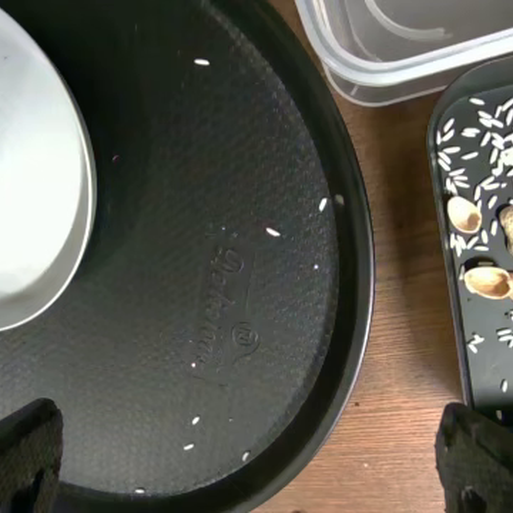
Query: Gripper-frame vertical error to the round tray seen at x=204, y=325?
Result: 7.1cm down
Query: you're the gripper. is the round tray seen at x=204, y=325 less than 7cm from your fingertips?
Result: No
